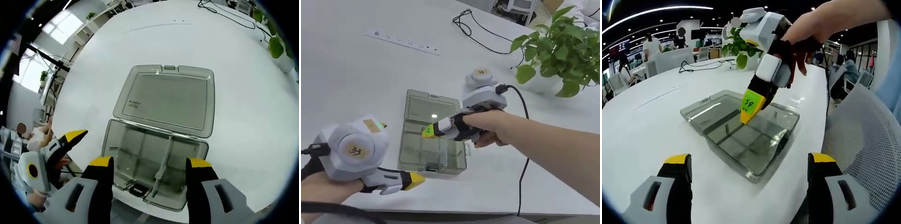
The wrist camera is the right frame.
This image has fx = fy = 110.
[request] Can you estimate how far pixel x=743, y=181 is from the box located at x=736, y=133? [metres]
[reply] 0.106 m
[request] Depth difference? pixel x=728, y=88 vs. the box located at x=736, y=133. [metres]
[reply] 0.191 m
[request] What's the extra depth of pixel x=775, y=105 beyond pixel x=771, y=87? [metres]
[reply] 0.085 m
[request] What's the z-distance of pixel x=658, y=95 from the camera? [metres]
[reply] 0.350 m
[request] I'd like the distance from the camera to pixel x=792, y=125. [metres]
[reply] 0.187 m
